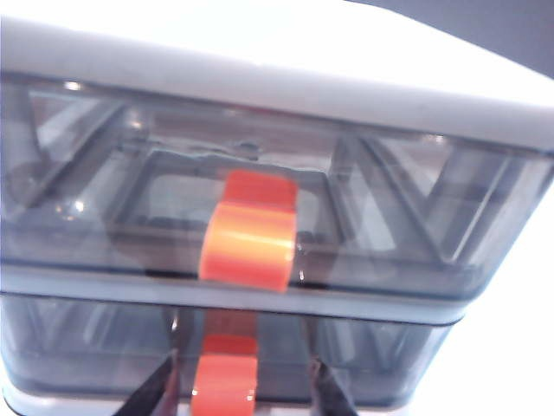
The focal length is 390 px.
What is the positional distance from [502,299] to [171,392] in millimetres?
273

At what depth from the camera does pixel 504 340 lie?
25.2 centimetres

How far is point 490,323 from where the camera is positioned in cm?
26.3

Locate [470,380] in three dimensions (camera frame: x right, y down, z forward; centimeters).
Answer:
(10.3, 9.5, 21.9)

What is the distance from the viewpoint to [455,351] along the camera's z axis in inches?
9.29

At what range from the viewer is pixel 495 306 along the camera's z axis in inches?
10.99

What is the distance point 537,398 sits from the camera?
21.6cm

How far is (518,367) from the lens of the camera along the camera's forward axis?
0.23 m

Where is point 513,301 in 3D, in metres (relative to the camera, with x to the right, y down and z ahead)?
(0.167, 0.067, 0.288)

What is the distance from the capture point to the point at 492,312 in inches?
10.74

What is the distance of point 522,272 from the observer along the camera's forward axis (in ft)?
1.06

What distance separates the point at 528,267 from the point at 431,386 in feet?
0.59

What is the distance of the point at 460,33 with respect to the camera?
466 mm

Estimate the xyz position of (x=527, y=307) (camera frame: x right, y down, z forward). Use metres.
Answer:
(0.175, 0.071, 0.285)
